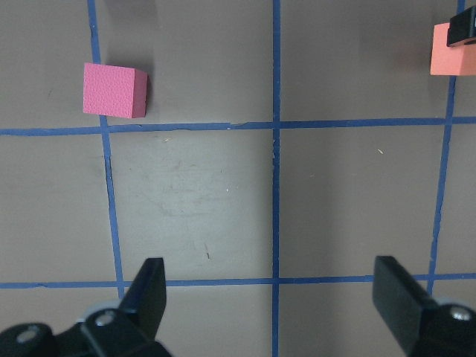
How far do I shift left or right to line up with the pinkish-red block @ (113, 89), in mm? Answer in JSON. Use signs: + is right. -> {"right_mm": -175}
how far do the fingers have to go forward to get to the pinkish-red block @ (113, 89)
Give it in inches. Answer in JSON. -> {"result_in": 11.0}
